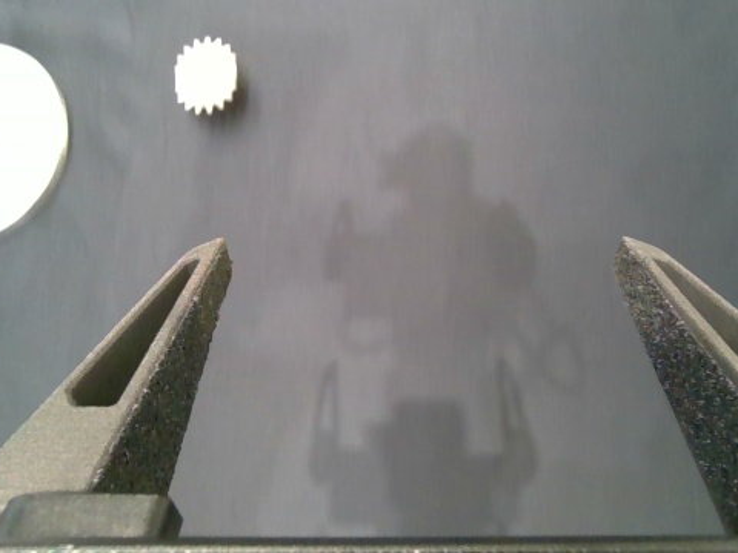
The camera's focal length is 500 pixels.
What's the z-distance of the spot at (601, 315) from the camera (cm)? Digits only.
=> 31
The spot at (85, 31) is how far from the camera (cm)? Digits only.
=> 37
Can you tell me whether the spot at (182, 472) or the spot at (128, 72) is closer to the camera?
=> spot at (182, 472)
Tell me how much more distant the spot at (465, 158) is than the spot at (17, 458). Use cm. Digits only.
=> 26
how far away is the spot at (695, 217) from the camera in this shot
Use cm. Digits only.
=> 31
